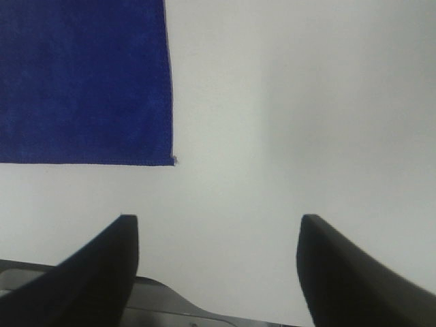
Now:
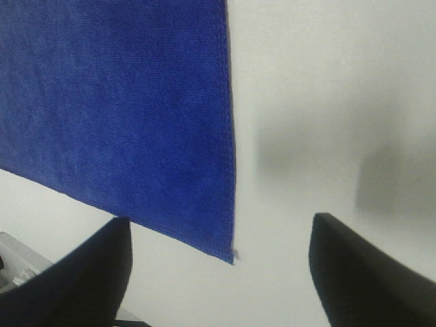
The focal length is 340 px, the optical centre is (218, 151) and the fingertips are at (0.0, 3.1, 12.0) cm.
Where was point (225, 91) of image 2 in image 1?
[162, 31]
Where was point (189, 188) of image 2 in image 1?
[133, 114]
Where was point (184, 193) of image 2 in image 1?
[129, 120]
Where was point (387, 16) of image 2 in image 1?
out of view
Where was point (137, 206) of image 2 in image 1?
[81, 146]
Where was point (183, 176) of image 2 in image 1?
[128, 106]
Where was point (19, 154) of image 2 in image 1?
out of view
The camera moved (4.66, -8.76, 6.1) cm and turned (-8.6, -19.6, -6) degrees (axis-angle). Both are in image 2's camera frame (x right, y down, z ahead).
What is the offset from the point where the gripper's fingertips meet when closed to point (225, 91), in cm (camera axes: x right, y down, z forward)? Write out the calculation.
Match in image 1: (162, 31)
Lens distortion: small
With the camera's turn undone = (162, 31) rotated by (8.6, 19.6, 6) degrees = (297, -31)
Disparity in y = -31 - 91 = -122 px
Pixels from centre = -31 - 151 = -182 px
Depth = (focal length × move down - pixels from centre × move ahead) / disparity = (340 × (-8.76) - (-182) × 6.1) / (-122) = (-2978.4 - (-1110.2)) / (-122) = -1868.2 / (-122) = 15.3 cm
Right of the camera = (x - centre x) × depth / focal length = (225 - 218) × 15.3 / 340 = 0.3 cm
Down from the camera = (y - centre y) × depth / focal length = (91 - 151) × 15.3 / 340 = -2.7 cm
From the fingertips = (right, down, depth) - fingertips = (0.3, -2.7, 15.3) - (0.0, 3.1, 12.0) = (0.3, -5.8, 3.3) cm
If I closed now, would that point be between the fingertips? no
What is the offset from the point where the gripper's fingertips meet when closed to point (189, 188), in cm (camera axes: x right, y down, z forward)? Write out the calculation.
Match in image 1: (133, 114)
Lens distortion: small
With the camera's turn undone = (133, 114) rotated by (8.6, 19.6, 6) degrees = (257, 60)
Disparity in y = 60 - 188 = -128 px
Pixels from centre = 60 - 151 = -91 px
Depth = (focal length × move down - pixels from centre × move ahead) / disparity = (340 × (-8.76) - (-91) × 6.1) / (-128) = (-2978.4 - (-555.1)) / (-128) = -2423.3 / (-128) = 18.9 cm
Right of the camera = (x - centre x) × depth / focal length = (189 - 218) × 18.9 / 340 = -1.6 cm
Down from the camera = (y - centre y) × depth / focal length = (188 - 151) × 18.9 / 340 = 2.1 cm
From the fingertips = (right, down, depth) - fingertips = (-1.6, 2.1, 18.9) - (0.0, 3.1, 12.0) = (-1.6, -1.0, 6.9) cm
If I closed now, would that point be between the fingertips? no
